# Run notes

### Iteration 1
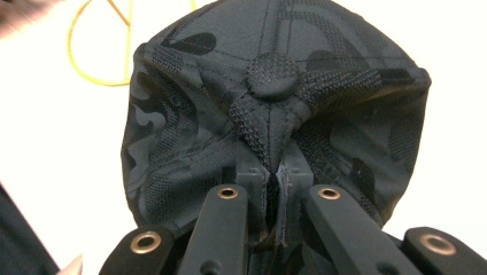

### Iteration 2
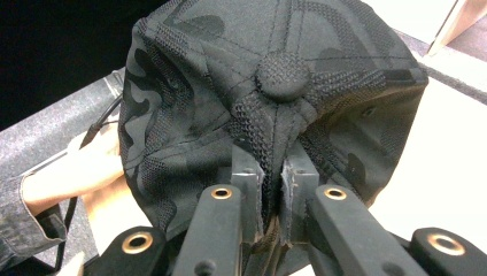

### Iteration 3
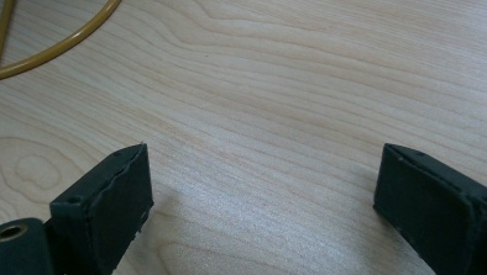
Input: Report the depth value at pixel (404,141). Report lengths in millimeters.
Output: 115mm
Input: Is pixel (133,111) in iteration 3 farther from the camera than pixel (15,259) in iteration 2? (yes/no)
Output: no
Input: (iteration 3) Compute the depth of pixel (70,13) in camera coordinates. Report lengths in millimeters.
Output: 174mm
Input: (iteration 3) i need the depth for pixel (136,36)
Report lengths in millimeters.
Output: 159mm
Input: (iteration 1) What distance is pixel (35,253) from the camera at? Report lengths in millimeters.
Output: 227mm
